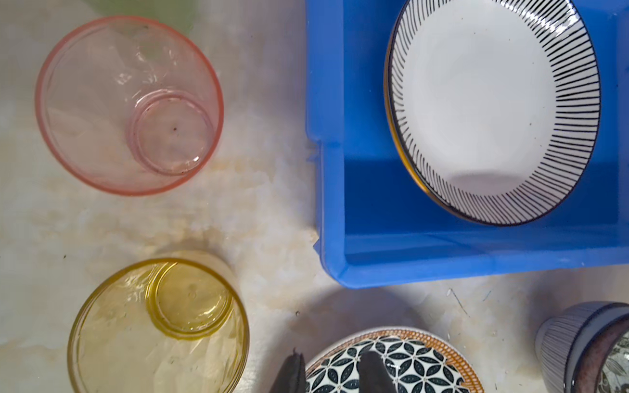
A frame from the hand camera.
How far do you reckon the point at (626,138) is from the point at (437,265) (cm)? No need to be exact.
32
What's the distance from my viewpoint to the point at (17,114) (cm)? No need to be exact.
23
Length of the straight line joining the point at (17,114) and the point at (44,83) (cm)? No need to be exact.
11
What's the depth to the point at (437,265) (cm)? No need to be exact.
19
Say the depth of the point at (44,83). Give it in cm. No need to be exact.
16
Is it more than 60 centimetres from the camera to the point at (583,368)?
No.
Along the viewing direction, how far away is the point at (626,138) (cm)? No need to be exact.
33
Estimate the camera's range to the point at (569,263). Give it in cm. No need to be exact.
21
